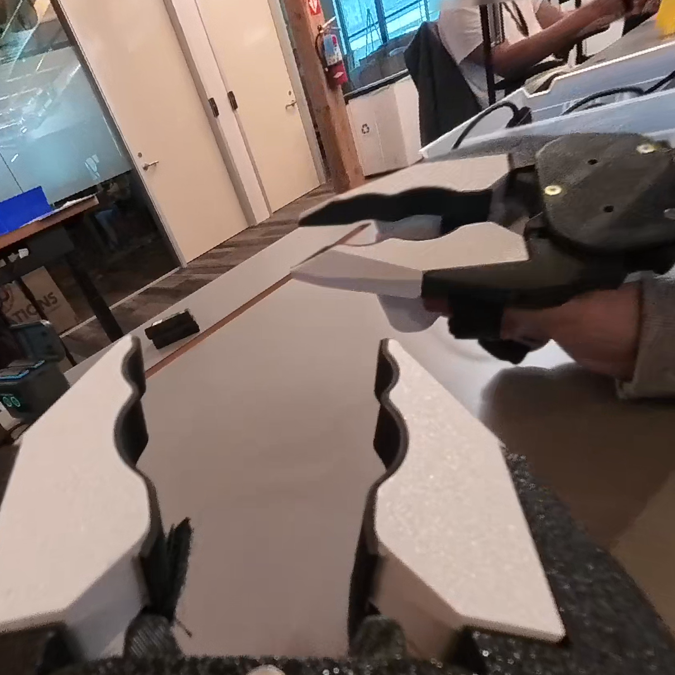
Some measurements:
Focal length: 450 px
* **foreground pick, the spot at pixel [531, 73] vs the spot at pixel [21, 67]:** The spot at pixel [531, 73]
* **the spot at pixel [164, 60] depth:** 13.0 feet
* **the spot at pixel [70, 89] farther than the spot at pixel [206, 318] by:** 9.4 feet
* **the spot at pixel [211, 5] distance to camera:** 13.9 feet
* **camera depth of the spot at pixel [68, 84]:** 11.2 feet
* **distance from the spot at pixel [70, 89] to the spot at pixel [531, 73]:** 10.9 feet
